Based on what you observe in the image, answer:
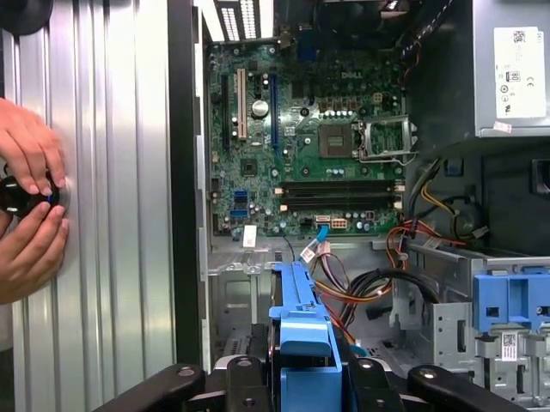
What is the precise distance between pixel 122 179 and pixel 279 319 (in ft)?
1.22

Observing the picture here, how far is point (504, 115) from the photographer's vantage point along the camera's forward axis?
29.0 cm

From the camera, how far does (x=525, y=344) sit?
0.947 ft

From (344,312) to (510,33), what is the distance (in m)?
0.31

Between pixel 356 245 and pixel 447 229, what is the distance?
4.76 inches

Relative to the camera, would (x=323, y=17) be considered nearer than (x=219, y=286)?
Yes

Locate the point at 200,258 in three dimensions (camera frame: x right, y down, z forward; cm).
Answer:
(-6.2, 4.0, 28.2)

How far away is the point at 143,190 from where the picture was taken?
17.49 inches

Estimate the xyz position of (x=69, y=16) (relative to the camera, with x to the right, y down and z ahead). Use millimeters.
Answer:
(-270, -255, 441)

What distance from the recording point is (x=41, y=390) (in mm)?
444

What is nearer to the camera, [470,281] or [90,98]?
[470,281]

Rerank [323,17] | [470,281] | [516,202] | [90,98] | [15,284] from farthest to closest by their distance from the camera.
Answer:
[90,98]
[15,284]
[516,202]
[323,17]
[470,281]

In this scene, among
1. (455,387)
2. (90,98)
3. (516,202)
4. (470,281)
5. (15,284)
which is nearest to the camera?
(455,387)

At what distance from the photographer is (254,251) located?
42.2 cm

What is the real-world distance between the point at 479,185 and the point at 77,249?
0.53 metres

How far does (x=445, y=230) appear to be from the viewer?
1.446ft

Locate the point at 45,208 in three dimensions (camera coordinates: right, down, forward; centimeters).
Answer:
(-28.0, -0.3, 41.0)

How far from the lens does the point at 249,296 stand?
1.465 ft

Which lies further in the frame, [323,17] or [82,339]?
[82,339]

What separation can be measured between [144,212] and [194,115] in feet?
0.71

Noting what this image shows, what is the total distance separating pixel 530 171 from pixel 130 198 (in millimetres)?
441

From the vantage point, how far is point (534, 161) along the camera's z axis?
0.29 m

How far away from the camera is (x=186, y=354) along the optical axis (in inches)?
10.83
